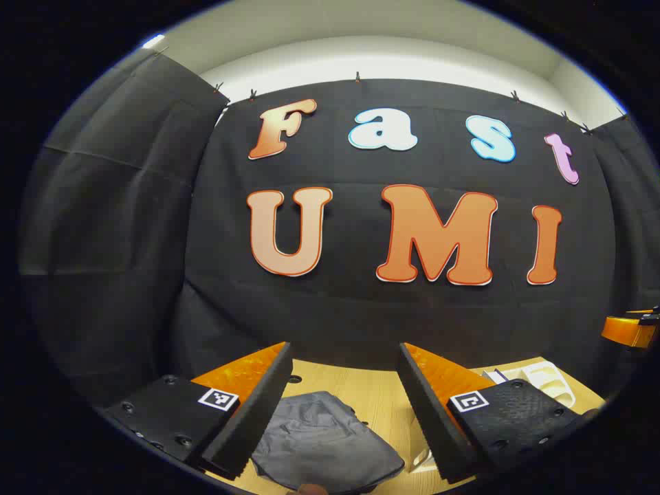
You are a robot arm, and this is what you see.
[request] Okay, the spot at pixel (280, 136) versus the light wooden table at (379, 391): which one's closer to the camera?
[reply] the light wooden table at (379, 391)
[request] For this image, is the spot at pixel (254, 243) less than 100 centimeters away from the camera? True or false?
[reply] true
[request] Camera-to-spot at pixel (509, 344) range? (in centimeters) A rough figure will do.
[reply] 57 centimeters
